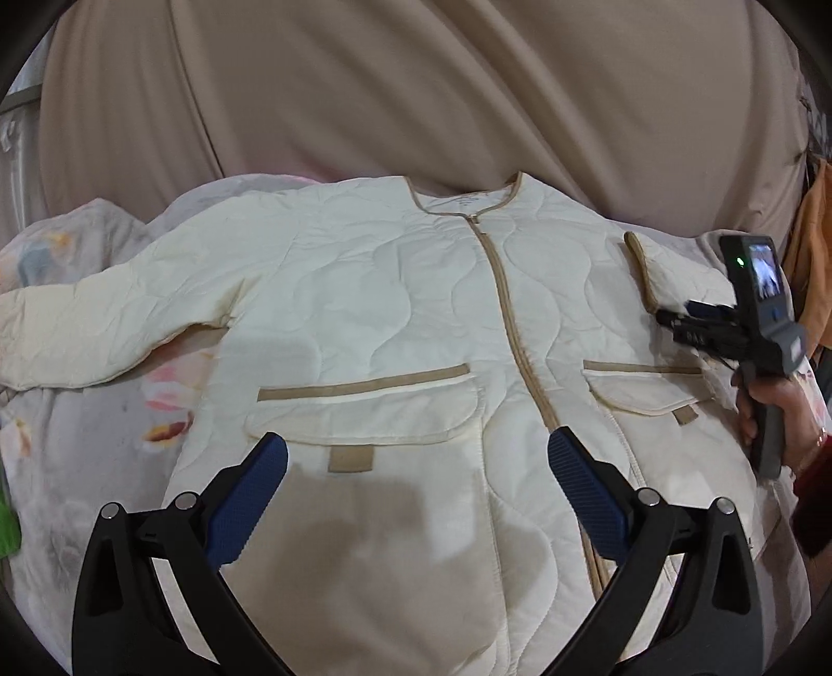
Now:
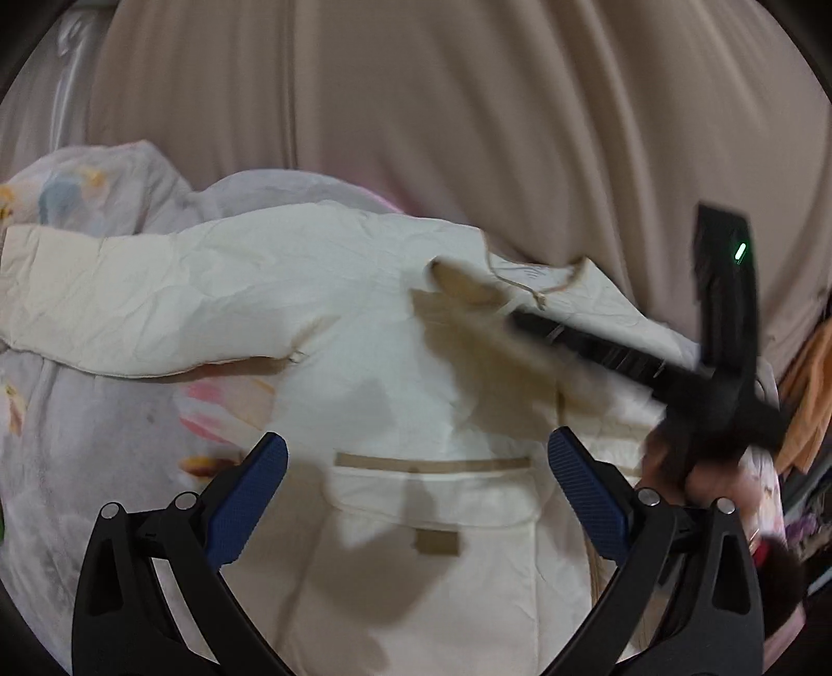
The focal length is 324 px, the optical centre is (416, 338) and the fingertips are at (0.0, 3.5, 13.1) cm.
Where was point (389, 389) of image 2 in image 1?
[311, 326]
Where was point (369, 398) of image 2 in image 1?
[292, 337]
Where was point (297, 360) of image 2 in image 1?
[231, 325]
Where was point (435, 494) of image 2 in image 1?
[355, 414]
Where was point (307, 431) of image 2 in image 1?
[234, 378]
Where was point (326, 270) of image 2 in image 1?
[250, 245]
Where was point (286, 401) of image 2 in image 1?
[219, 358]
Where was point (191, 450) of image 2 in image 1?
[152, 423]
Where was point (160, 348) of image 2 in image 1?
[126, 347]
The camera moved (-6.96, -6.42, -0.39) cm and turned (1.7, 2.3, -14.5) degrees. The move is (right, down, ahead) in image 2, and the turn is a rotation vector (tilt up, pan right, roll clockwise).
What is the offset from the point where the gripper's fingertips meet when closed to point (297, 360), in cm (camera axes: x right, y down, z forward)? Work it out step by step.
In image 1: (231, 325)
Lens distortion: too large to triangulate
Depth ≈ 25.3 cm
Right of the camera ≈ -9.7 cm
Down from the camera ≈ 1.8 cm
Offset = (right, down, depth) − fingertips = (-9.7, 1.8, 25.3) − (0.0, 3.5, 13.1) = (-9.7, -1.7, 12.2) cm
Is that point where the fingertips would close? no
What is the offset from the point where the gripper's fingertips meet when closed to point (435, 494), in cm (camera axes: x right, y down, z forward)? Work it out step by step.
In image 1: (355, 414)
Lens distortion: small
Without the rotation = (355, 414) rotated by (-1.7, -2.3, 14.5) degrees = (322, 405)
Disparity in x = 322 − 435 = -113 px
Pixels from centre = 322 − 416 = -94 px
Depth = (focal length × move right − pixels from centre × move ahead) ÷ disparity = (324 × (-6.96) − (-94) × (-0.39)) ÷ (-113) = (-2255.04 − 36.66) ÷ (-113) = -2291.7 ÷ (-113) = 20.3 cm
Right of the camera ≈ 1.3 cm
Down from the camera ≈ 10.6 cm
Offset = (right, down, depth) − fingertips = (1.3, 10.6, 20.3) − (0.0, 3.5, 13.1) = (1.3, 7.1, 7.2) cm
Is that point where the fingertips would close? no
